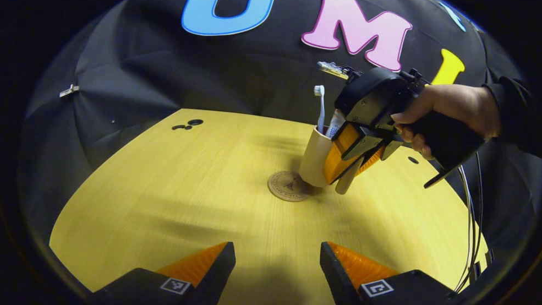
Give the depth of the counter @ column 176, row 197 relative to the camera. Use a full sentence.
The distance between the lens and the counter @ column 176, row 197 is 10.6in.
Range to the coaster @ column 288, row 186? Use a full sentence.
The estimated depth of the coaster @ column 288, row 186 from the camera is 13.2in.
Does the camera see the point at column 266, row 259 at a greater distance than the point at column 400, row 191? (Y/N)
N.
